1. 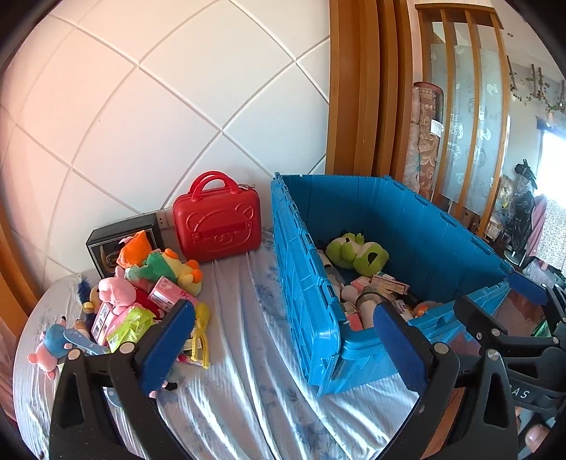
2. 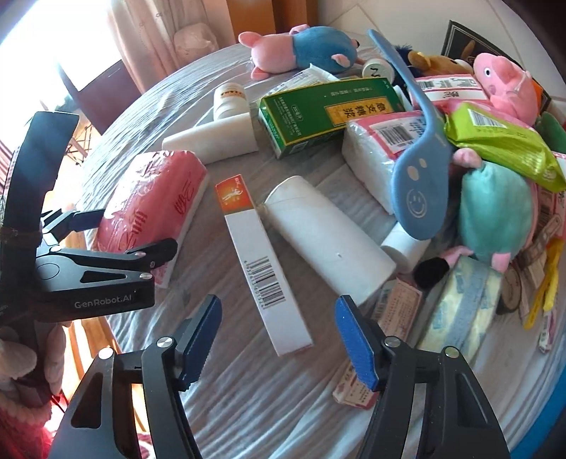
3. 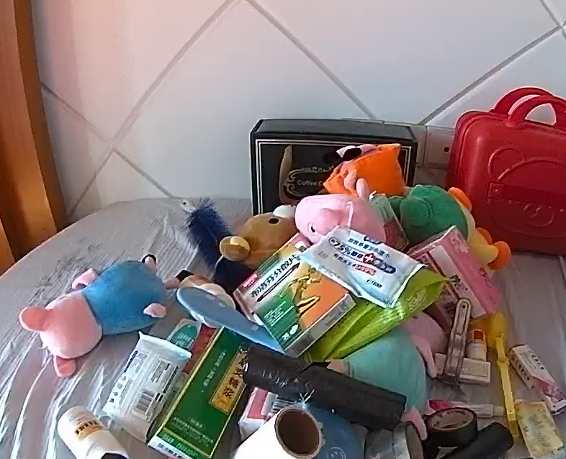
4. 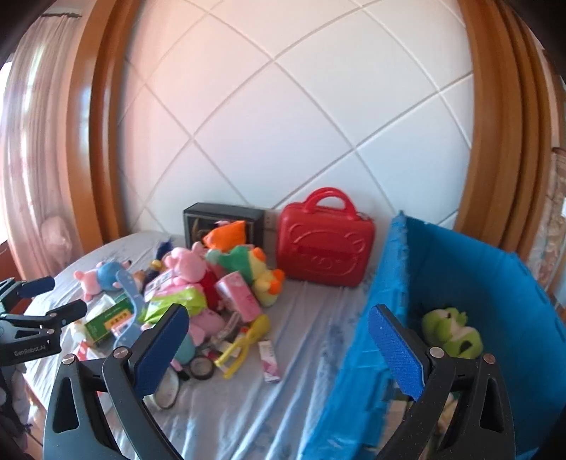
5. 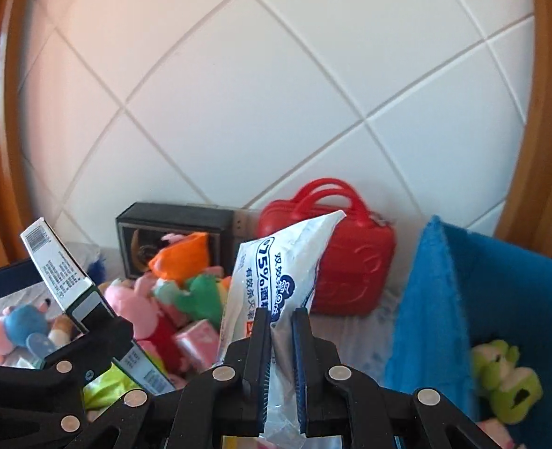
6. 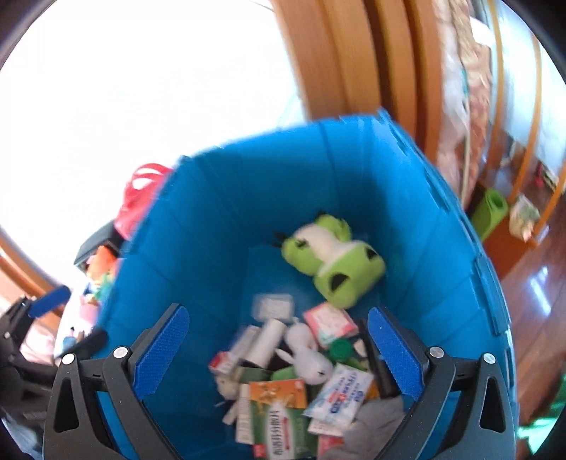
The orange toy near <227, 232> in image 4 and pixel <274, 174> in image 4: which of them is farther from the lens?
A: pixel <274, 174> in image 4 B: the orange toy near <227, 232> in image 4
A
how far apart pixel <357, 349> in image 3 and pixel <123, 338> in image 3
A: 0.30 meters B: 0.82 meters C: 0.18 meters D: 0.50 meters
A
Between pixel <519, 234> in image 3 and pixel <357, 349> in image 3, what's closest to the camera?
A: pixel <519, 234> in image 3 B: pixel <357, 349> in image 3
B
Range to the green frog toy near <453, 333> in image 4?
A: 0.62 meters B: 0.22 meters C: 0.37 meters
C
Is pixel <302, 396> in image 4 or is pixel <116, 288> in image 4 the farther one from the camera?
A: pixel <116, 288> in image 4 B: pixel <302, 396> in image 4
A
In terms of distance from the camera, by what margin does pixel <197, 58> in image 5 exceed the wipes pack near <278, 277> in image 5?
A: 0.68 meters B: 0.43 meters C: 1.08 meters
B
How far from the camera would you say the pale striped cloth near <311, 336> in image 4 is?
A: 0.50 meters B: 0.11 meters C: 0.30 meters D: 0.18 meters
A
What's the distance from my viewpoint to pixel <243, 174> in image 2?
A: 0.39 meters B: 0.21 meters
B
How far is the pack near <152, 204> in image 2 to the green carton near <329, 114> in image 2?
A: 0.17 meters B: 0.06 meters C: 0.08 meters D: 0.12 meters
A
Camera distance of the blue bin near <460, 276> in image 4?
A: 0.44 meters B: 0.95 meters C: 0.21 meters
A
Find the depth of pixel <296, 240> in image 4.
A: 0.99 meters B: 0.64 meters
B
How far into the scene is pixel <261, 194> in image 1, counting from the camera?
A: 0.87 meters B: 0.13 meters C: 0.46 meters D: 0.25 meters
A
